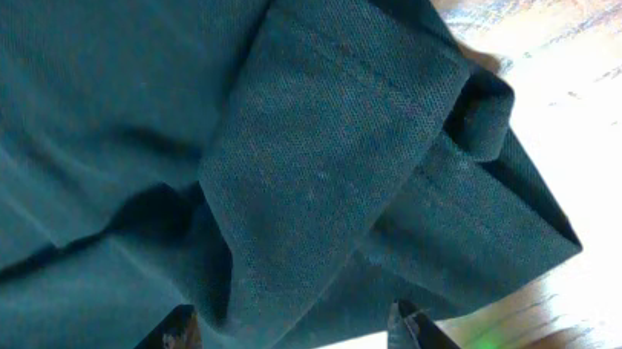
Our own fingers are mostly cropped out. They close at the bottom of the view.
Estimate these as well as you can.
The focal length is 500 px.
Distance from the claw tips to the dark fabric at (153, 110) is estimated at 4.8 in.
